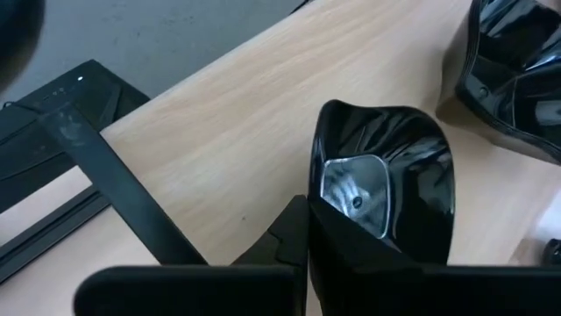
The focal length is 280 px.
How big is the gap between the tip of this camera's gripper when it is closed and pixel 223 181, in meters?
0.042

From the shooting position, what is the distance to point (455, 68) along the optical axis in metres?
0.154

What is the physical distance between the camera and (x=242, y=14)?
3.991 feet

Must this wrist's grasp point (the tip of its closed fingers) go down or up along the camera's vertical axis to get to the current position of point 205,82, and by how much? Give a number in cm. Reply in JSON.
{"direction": "up", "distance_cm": 5.6}

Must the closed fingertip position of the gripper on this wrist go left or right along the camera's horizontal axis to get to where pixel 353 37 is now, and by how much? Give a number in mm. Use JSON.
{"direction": "right", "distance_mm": 31}

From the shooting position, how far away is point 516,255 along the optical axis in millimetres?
166

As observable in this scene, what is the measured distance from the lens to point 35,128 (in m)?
0.483

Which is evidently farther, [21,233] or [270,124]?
[21,233]

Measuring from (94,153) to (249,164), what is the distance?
6.3 centimetres

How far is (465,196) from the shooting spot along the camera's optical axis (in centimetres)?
16.3

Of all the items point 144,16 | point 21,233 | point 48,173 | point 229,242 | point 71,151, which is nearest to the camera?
point 71,151

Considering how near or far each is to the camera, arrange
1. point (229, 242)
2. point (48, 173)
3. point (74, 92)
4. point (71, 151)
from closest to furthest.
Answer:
point (71, 151) < point (229, 242) < point (48, 173) < point (74, 92)

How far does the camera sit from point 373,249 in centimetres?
6.6

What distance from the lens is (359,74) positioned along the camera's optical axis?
15.9 centimetres

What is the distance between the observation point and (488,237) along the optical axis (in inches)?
6.41

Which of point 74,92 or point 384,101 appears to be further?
point 74,92

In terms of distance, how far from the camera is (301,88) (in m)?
0.148

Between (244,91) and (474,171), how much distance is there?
5.61 inches

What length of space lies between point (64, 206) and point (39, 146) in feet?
1.147

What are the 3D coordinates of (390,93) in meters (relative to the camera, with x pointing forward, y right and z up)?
(0.162, 0.062, 0.039)

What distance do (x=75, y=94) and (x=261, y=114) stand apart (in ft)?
1.860

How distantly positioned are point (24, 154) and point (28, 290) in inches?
14.06

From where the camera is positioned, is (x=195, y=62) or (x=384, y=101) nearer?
(x=384, y=101)

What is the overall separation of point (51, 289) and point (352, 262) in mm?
266

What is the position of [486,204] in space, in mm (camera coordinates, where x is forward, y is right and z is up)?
(167, 121, -26)

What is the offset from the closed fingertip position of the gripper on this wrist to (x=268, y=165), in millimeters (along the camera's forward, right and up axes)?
(26, -17, 17)

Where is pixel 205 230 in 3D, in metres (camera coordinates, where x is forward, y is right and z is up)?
(0.122, -0.033, -0.030)
